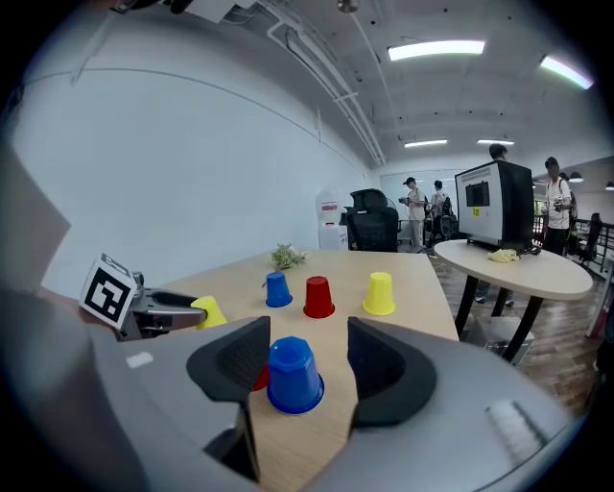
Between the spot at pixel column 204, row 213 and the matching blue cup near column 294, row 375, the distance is 98.1cm.
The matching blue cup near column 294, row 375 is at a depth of 10.7cm.
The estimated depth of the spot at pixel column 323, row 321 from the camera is 28.3cm.
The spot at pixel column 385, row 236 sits 106.2cm from the camera.
